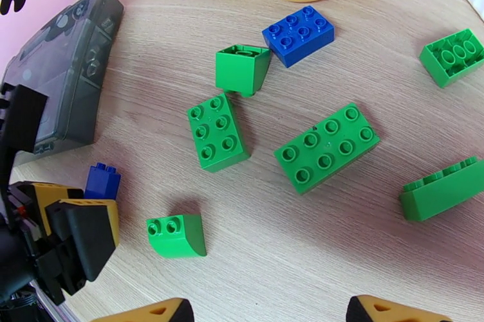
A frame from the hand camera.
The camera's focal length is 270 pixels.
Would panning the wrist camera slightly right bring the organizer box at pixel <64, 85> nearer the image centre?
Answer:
no
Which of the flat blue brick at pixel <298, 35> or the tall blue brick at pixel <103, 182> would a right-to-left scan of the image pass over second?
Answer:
the tall blue brick
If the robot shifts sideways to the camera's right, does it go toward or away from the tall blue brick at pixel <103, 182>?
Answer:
away from
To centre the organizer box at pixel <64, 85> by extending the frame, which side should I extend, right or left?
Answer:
left
